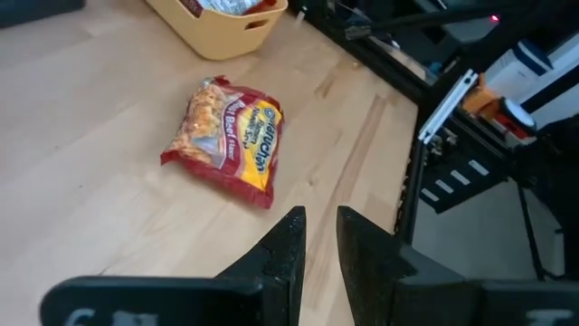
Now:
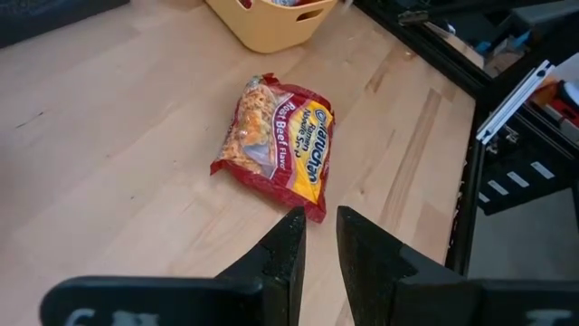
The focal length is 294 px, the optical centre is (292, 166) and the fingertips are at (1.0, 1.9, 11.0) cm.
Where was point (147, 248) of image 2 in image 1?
[94, 234]
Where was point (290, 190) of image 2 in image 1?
[239, 178]
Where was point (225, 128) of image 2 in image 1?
[177, 124]
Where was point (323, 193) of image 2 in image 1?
[271, 182]
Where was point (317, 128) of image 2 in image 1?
[266, 124]
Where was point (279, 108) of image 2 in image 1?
[228, 105]
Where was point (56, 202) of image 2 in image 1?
out of view
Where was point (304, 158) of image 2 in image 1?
[252, 149]
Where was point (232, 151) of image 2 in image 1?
[181, 142]
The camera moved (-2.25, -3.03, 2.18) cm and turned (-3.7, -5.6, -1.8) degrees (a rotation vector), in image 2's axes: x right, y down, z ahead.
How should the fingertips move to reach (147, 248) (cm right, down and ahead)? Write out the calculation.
Same point in image 1: (94, 234)
Lens distortion: small
Without the rotation = (94, 234) rotated by (3.7, 5.6, 1.8) degrees = (134, 206)
Disparity in y = 206 - 248 = -42 px
Pixels from centre = 206 - 166 = 40 px
Depth = (focal length * move down - pixels from centre * move ahead) / disparity = (294 * (-3.03) - 40 * 2.18) / (-42) = (-890.82 - 87.2) / (-42) = -978.02 / (-42) = 23.3 cm
Right of the camera = (x - centre x) * depth / focal length = (147 - 292) * 23.3 / 294 = -11.5 cm
Down from the camera = (y - centre y) * depth / focal length = (248 - 166) * 23.3 / 294 = 6.5 cm
From the fingertips = (right, down, depth) - fingertips = (-11.5, 6.5, 23.3) - (1.0, 1.9, 11.0) = (-12.5, 4.6, 12.3) cm
Between the fingers? no
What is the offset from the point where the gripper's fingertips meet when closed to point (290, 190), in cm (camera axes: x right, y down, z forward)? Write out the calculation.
Same point in image 1: (239, 178)
Lens distortion: small
Without the rotation = (239, 178) rotated by (3.7, 5.6, 1.8) degrees = (268, 158)
Disparity in y = 158 - 190 = -32 px
Pixels from centre = 158 - 166 = -8 px
Depth = (focal length * move down - pixels from centre * move ahead) / disparity = (294 * (-3.03) - (-8) * 2.18) / (-32) = (-890.82 - (-17.44)) / (-32) = -873.38 / (-32) = 27.3 cm
Right of the camera = (x - centre x) * depth / focal length = (290 - 292) * 27.3 / 294 = -0.2 cm
Down from the camera = (y - centre y) * depth / focal length = (190 - 166) * 27.3 / 294 = 2.2 cm
From the fingertips = (right, down, depth) - fingertips = (-0.2, 2.2, 27.3) - (1.0, 1.9, 11.0) = (-1.2, 0.3, 16.3) cm
Between the fingers? no
